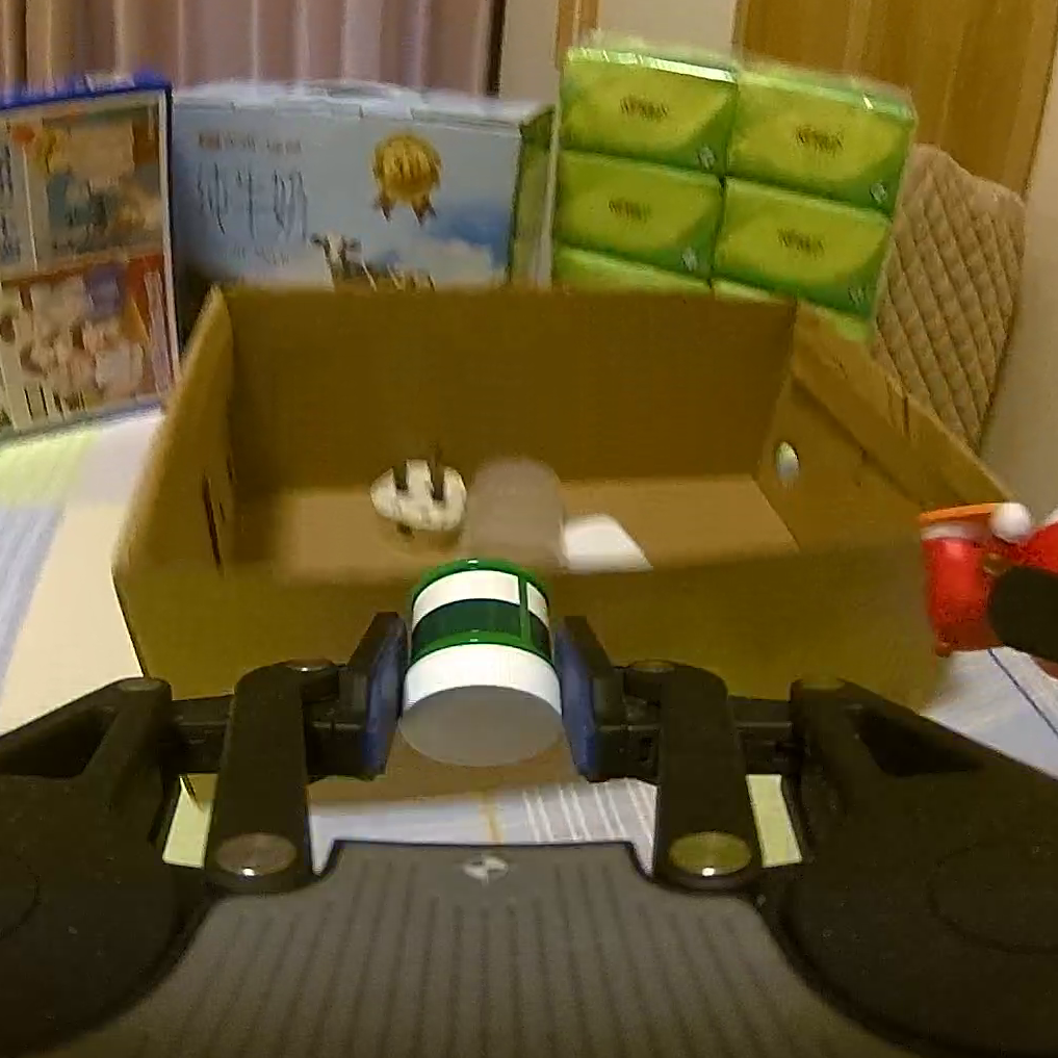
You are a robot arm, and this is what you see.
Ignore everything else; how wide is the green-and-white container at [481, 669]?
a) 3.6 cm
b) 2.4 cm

b) 2.4 cm

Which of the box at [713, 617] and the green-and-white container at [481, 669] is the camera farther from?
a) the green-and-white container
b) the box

b) the box

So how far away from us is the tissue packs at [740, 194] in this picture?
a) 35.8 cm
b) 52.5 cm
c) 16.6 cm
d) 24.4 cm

b) 52.5 cm

